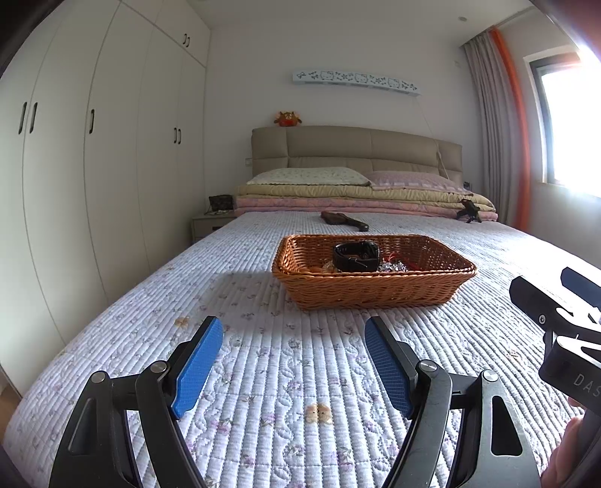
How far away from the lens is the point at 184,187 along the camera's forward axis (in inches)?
63.35

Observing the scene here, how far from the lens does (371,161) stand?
65.17 inches

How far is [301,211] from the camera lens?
1.216 meters

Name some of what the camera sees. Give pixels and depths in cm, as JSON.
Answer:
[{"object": "brown wicker basket", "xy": [376, 291], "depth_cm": 27.2}, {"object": "black watch", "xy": [356, 256], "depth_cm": 33.9}, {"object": "nightstand", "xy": [210, 223], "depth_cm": 170.4}]

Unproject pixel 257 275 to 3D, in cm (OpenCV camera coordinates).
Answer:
(-6.9, 3.3, 41.0)

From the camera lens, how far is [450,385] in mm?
57

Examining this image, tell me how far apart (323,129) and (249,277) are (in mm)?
1660

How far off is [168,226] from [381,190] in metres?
1.384

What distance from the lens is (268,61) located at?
5.057 ft

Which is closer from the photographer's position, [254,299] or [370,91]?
[254,299]

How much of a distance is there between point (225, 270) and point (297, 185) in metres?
0.910

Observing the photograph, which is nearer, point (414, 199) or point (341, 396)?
point (341, 396)

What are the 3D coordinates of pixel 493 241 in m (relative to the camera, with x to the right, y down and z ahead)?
(0.765, -0.060, 0.652)

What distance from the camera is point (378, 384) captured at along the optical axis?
175 mm

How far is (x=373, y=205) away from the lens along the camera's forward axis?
1.202 meters

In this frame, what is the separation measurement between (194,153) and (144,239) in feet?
3.049

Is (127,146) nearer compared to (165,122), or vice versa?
(127,146)

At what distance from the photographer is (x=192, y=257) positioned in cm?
51.0
